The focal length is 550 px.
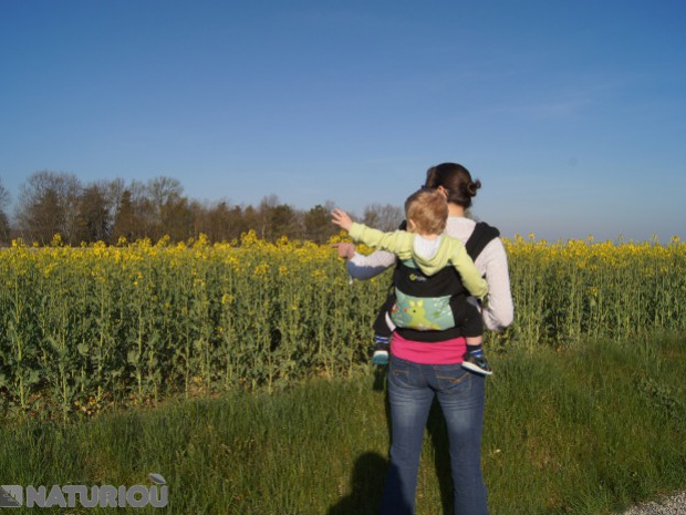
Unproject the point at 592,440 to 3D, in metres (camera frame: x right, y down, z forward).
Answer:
(2.22, 1.63, 4.86)

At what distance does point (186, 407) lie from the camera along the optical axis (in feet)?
15.6

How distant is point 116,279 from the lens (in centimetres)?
885

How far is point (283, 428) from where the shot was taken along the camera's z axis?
14.8ft

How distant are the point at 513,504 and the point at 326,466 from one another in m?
1.40

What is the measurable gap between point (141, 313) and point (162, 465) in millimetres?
3246

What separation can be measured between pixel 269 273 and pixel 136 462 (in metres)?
5.74

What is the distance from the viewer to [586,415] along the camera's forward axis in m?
5.12

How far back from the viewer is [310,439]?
446cm

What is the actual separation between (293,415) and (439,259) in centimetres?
255

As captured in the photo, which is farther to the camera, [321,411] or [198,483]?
[321,411]

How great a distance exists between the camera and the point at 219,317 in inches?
307

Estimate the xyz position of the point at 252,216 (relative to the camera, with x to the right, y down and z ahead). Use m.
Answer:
(-5.90, -2.68, 35.66)

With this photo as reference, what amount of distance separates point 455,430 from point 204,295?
4613 mm

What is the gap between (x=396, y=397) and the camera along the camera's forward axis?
3.02 meters

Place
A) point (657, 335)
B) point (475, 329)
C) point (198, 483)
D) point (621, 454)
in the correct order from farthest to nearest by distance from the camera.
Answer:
point (657, 335), point (621, 454), point (198, 483), point (475, 329)

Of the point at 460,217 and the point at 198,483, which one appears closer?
the point at 460,217

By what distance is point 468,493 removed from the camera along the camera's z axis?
3014 mm

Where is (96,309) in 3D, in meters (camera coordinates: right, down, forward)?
(-3.11, 0.66, 6.89)

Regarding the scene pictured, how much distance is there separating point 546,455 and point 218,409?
2.86 m

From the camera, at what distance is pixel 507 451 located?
15.1 ft

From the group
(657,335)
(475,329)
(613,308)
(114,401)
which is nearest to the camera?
(475,329)

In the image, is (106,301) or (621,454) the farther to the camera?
(106,301)
